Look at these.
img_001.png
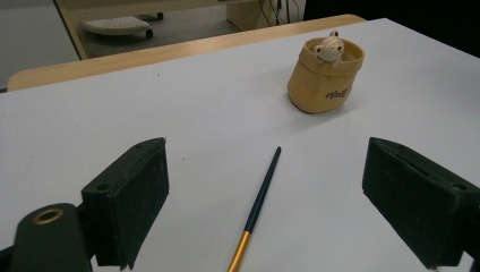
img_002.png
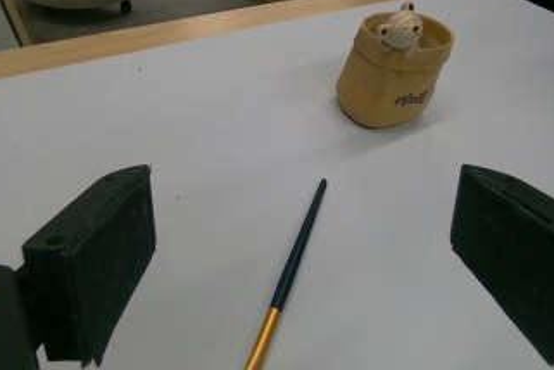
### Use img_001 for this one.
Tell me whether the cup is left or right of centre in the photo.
Right.

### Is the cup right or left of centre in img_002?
Right.

